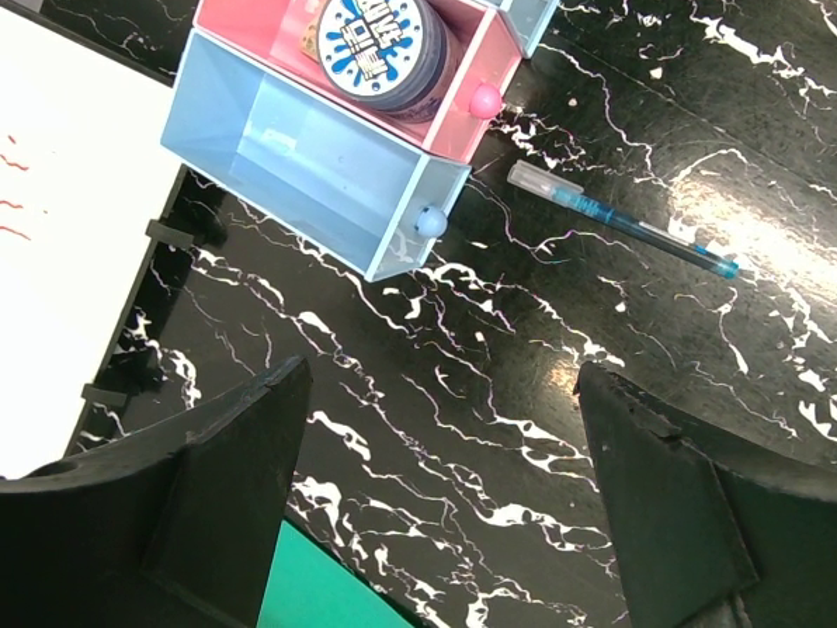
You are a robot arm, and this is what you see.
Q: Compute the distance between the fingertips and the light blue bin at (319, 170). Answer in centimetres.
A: ~26.6 centimeters
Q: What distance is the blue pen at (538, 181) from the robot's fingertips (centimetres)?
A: ~20.8 centimeters
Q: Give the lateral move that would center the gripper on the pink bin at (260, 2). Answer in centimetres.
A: left: 12.2 centimeters
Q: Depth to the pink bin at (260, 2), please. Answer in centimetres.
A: ~34.6 centimeters
